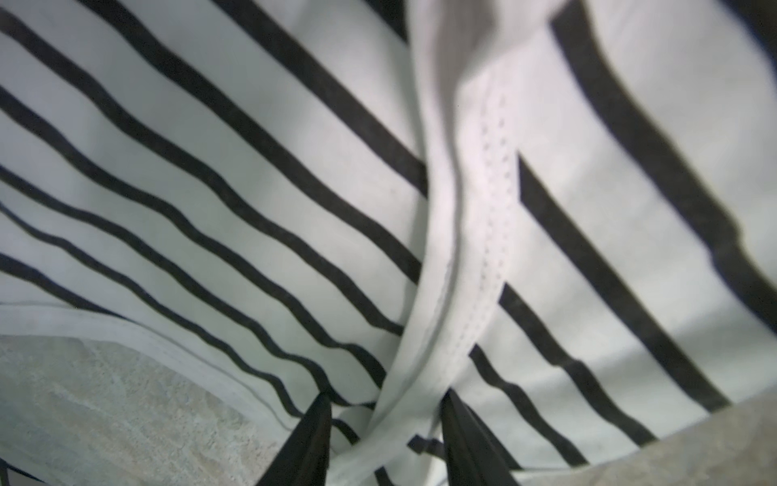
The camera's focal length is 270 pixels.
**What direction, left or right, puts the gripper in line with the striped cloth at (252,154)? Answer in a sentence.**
The striped cloth at (252,154) is positioned to the gripper's left.

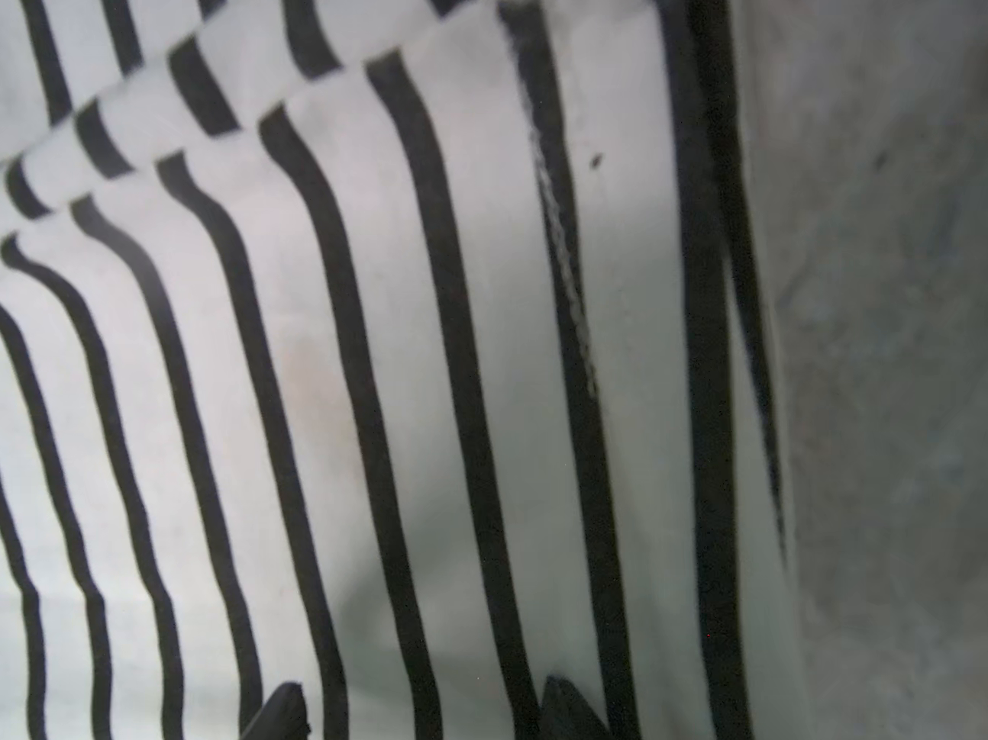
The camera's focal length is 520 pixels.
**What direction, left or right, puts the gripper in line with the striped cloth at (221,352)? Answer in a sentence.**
The striped cloth at (221,352) is positioned to the gripper's left.

